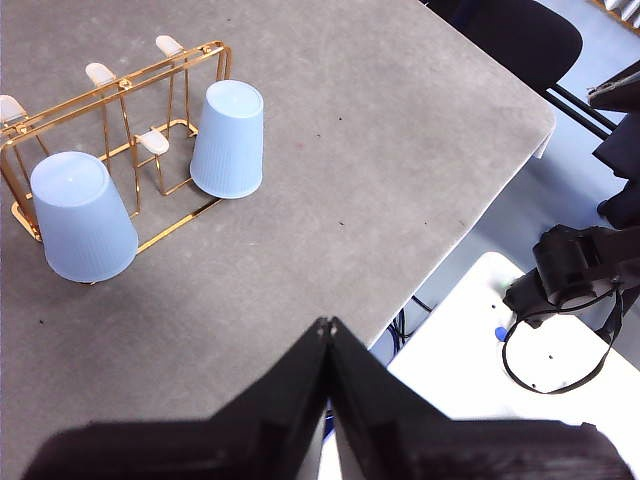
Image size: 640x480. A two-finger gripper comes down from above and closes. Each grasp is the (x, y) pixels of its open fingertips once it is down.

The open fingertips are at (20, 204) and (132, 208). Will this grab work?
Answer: Yes

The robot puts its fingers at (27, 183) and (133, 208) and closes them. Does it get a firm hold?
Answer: Yes

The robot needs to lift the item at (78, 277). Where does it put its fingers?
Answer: [[28, 218], [125, 192]]

